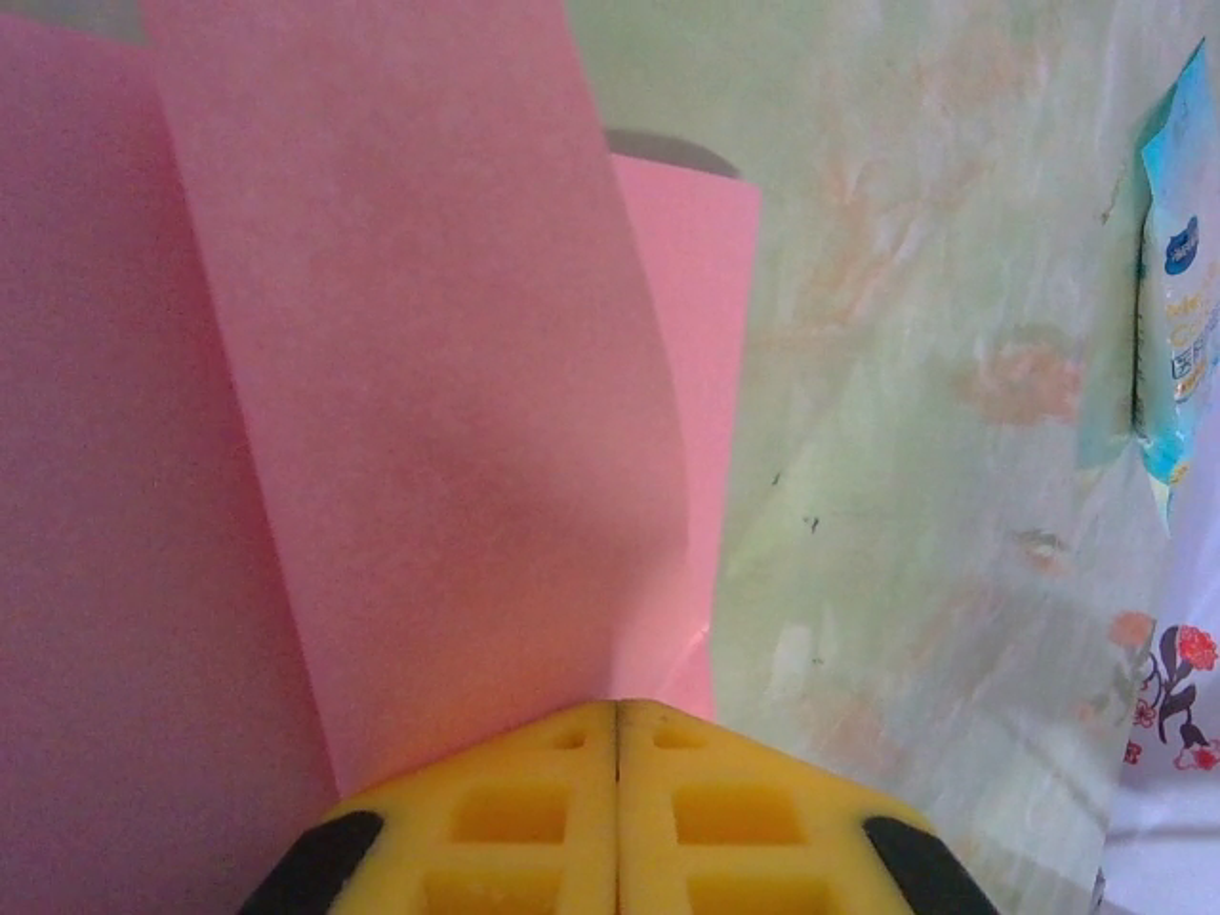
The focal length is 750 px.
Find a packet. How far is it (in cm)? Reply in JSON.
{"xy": [1179, 262], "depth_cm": 26.4}
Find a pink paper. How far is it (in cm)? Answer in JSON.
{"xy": [439, 323], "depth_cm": 6.5}
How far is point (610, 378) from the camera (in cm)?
8.1
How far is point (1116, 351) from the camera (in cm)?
27.0
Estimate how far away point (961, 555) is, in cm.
18.7
